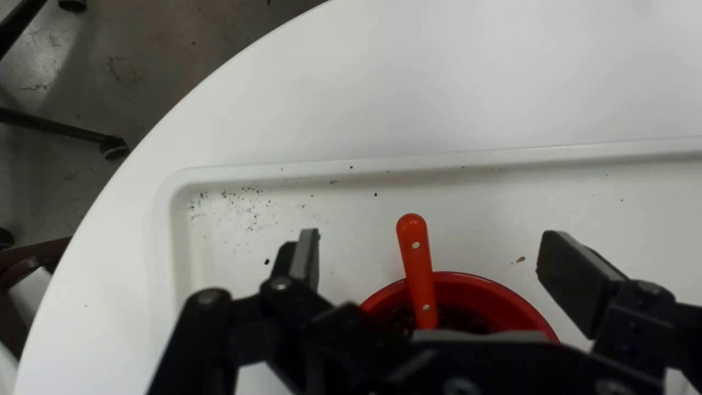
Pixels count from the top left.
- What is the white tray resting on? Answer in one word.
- Table
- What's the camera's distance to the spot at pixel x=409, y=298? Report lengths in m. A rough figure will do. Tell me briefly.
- Looks like 0.27 metres.
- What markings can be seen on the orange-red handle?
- It has small pale round spots along its length.
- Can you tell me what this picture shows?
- A black robotic gripper is above a red bowl with an orange-red handle sticking out of it, on a white tray with dark specks scattered over it, set on a round white table.
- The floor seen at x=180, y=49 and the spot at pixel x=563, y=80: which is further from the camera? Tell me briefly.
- the floor seen at x=180, y=49
